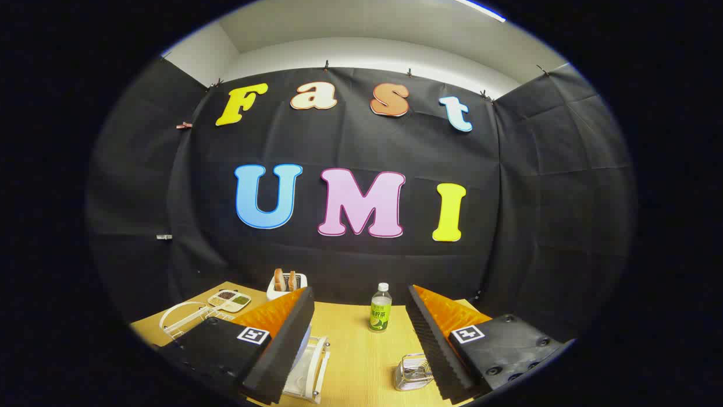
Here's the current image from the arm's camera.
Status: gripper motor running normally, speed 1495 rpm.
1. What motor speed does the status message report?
The reported motor speed is 1495 rpm.
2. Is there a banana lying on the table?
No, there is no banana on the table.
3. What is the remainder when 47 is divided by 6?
The remainder is 5.
4. Could you check which is nearer to the camera, the surface at (455,166) or the spot @ (231,300)?
the spot @ (231,300)
5. I need to know: is the surface at (244,133) nearer the camera than the green-labelled bottle @ (380,307) is?
no
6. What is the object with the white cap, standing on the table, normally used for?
It is a bottle, which is normally used for holding a drink.
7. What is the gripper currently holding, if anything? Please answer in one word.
Nothing
